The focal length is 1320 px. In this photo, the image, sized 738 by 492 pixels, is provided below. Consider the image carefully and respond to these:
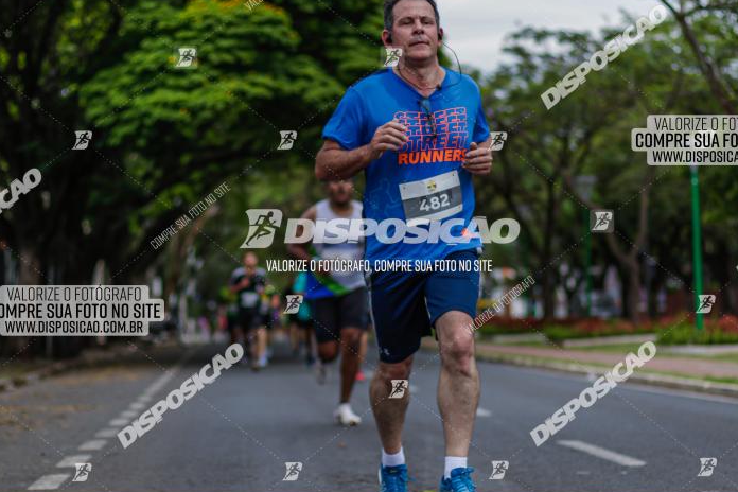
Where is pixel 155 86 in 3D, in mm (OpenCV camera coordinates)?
(-3586, -2679, 22215)

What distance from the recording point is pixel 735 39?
2287cm

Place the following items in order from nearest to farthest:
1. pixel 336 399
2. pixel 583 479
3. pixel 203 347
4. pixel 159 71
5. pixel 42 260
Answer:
1. pixel 583 479
2. pixel 336 399
3. pixel 159 71
4. pixel 42 260
5. pixel 203 347

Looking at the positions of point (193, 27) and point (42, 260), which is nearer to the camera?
point (193, 27)

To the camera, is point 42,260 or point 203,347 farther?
point 203,347

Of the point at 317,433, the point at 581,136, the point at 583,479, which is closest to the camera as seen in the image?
the point at 583,479

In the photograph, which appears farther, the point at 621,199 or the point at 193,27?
the point at 621,199

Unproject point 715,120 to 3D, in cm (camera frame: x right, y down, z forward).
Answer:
(430, -156, 1631)

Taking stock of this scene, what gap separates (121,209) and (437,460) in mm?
23095

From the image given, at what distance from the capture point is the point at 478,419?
11.3 meters

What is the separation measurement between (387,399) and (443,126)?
1173 mm

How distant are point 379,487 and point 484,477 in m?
0.70

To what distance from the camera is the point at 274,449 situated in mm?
8954

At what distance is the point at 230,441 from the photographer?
9.61 m

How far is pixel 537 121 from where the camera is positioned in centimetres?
3459

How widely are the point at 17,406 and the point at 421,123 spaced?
981cm

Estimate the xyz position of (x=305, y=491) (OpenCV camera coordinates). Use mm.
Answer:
(-324, 1260, 6773)

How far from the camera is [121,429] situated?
35.5 ft

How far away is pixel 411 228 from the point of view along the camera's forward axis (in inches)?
210

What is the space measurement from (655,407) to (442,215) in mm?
7556

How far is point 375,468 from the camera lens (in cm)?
771

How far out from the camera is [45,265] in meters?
26.5

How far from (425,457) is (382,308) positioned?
297 cm
